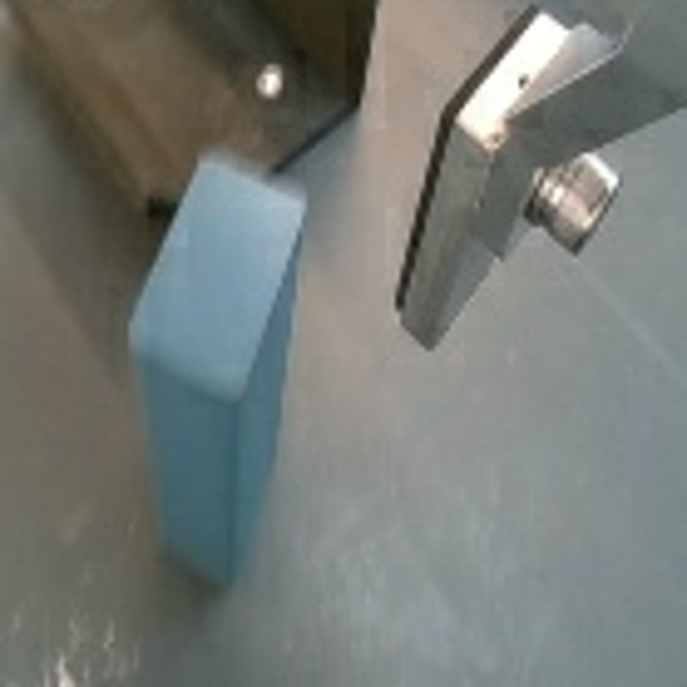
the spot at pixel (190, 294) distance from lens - 0.16m
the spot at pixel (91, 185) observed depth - 0.29m
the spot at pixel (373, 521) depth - 0.25m
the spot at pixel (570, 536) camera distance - 0.26m
